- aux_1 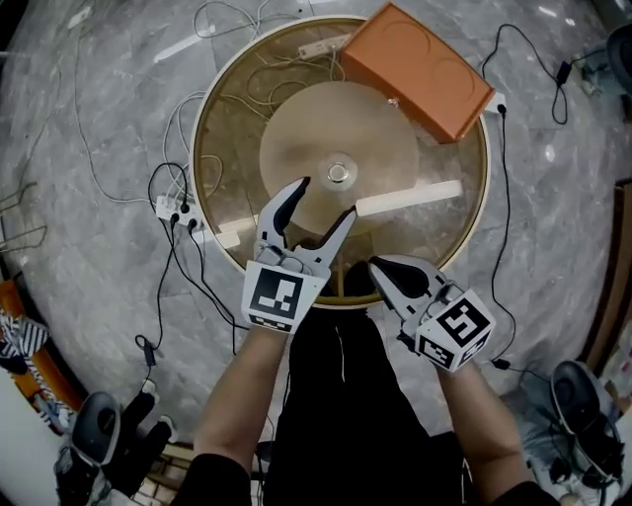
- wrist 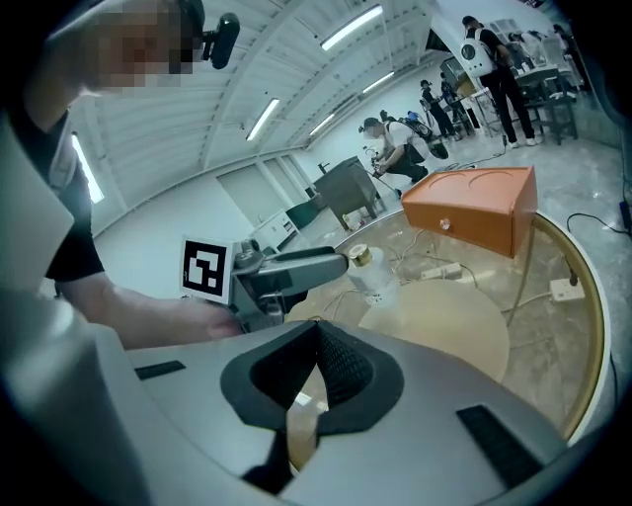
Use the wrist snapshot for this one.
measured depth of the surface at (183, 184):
268 cm.
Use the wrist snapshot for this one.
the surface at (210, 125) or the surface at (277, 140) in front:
The surface at (210, 125).
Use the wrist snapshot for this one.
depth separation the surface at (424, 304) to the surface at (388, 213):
123 cm.
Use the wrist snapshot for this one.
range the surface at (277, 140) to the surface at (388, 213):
503 cm.
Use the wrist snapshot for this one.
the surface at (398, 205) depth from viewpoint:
162 cm.
